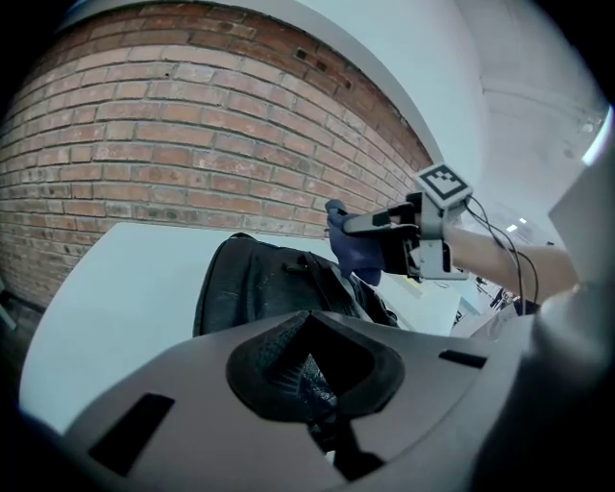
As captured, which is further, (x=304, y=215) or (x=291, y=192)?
(x=304, y=215)

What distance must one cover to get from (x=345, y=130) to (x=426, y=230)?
1.669 ft

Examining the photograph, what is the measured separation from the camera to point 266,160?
1.332ft

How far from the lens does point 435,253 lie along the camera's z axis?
0.141 meters

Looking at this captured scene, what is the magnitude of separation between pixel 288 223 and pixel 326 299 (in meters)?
0.421

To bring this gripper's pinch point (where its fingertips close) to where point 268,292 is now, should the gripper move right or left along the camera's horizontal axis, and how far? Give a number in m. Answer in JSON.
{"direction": "left", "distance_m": 0.050}

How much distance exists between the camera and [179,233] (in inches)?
13.88

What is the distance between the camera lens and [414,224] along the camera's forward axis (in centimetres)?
16.8

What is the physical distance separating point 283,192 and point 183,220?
0.348 meters

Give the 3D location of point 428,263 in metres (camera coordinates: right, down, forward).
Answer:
(0.146, 0.025, 0.145)

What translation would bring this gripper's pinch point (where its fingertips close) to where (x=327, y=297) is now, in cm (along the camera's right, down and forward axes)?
(1.8, 1.6, 6.8)

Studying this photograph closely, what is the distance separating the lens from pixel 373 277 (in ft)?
0.695

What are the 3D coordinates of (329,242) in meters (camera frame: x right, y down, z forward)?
(0.102, -0.002, 0.666)

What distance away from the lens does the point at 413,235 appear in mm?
177

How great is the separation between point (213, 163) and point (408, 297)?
0.777 meters

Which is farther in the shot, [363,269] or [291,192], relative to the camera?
[291,192]

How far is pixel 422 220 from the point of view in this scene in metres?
0.143

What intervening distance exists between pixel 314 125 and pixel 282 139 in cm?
12.5

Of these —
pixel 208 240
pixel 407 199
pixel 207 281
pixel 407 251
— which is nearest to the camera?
pixel 207 281

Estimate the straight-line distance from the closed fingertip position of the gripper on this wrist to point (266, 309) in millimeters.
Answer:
53

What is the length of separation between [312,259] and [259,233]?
1.121 feet

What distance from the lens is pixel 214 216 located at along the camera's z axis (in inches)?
16.53

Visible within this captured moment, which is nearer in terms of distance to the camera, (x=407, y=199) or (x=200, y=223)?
(x=407, y=199)

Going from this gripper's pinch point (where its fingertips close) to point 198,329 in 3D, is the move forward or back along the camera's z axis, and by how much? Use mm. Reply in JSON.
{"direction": "back", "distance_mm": 22}

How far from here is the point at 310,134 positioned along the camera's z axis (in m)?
0.414

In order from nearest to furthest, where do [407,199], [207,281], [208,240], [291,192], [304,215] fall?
[207,281]
[407,199]
[208,240]
[291,192]
[304,215]

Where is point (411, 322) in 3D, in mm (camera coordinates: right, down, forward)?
(308, 234, 341)
